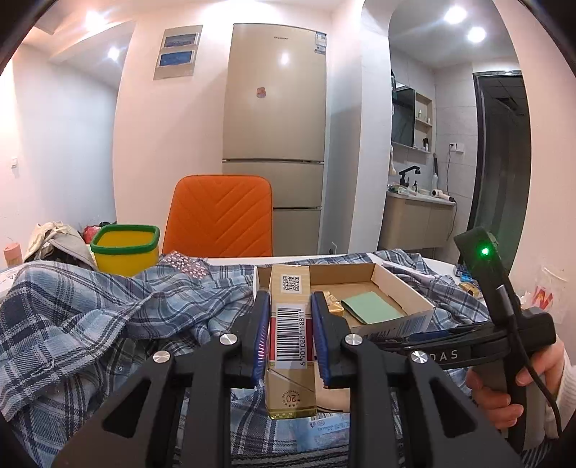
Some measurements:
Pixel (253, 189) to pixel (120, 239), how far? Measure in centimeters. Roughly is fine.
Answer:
41 centimeters
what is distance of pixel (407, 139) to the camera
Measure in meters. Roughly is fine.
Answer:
1.62 meters
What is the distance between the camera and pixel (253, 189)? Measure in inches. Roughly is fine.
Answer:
26 inches
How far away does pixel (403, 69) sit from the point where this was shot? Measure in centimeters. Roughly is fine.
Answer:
144 centimeters
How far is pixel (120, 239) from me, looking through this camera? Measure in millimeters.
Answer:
357 millimeters
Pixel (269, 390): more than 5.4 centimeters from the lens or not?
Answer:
Yes
